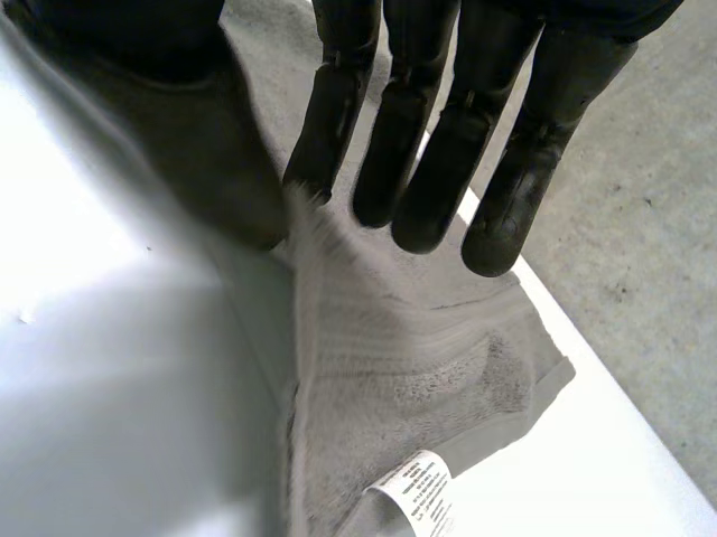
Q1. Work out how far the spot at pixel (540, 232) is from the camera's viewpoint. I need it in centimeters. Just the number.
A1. 63.8

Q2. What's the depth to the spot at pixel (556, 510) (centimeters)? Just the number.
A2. 35.5

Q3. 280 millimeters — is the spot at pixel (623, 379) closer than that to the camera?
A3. no

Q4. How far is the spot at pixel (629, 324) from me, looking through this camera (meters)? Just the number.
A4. 0.569

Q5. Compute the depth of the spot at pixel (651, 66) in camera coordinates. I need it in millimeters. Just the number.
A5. 558

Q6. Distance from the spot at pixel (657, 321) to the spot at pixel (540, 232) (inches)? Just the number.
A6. 7.3

